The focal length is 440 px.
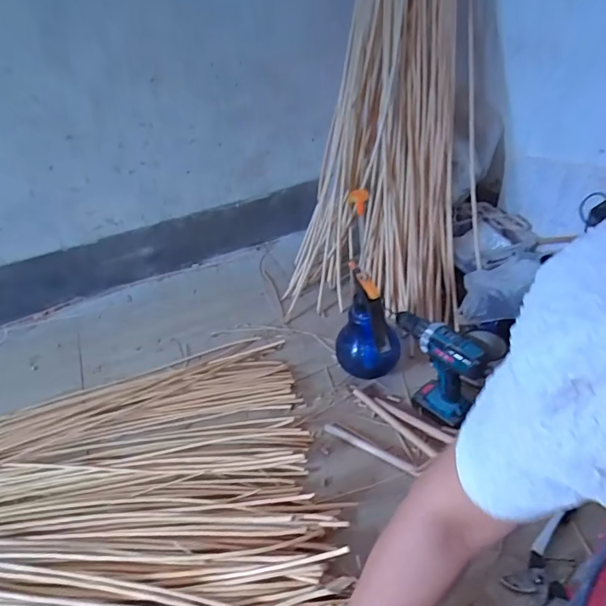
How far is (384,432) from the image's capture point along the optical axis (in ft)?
2.854

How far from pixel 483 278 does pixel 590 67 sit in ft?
1.984

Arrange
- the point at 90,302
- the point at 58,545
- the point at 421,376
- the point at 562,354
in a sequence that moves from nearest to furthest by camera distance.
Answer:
the point at 562,354 < the point at 58,545 < the point at 421,376 < the point at 90,302

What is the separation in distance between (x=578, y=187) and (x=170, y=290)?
1.068 m

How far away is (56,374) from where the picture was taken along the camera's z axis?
3.427 feet

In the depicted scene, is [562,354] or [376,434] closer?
[562,354]

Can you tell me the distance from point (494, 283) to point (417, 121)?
469 mm

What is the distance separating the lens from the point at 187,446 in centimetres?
86.0

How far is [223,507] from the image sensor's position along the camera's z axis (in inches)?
29.15

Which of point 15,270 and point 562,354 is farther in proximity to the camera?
point 15,270

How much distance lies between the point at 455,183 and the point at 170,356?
2.660 ft

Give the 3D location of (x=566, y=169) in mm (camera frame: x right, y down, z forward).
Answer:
(598, -303, 998)

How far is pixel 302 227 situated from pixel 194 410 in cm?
73.5

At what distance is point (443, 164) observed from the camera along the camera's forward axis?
1.075m

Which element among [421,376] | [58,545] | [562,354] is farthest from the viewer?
[421,376]

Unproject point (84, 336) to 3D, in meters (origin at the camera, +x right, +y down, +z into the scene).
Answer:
(-0.550, 0.085, 1.108)

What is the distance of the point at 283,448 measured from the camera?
2.748 ft

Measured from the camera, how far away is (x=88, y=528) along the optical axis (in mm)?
733

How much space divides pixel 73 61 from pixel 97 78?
1.79 inches

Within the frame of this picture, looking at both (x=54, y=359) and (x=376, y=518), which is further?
(x=54, y=359)

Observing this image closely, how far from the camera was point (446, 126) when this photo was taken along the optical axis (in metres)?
1.067

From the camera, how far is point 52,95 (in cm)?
88.1

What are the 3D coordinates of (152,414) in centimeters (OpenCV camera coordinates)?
(-31.7, 23.6, 92.9)
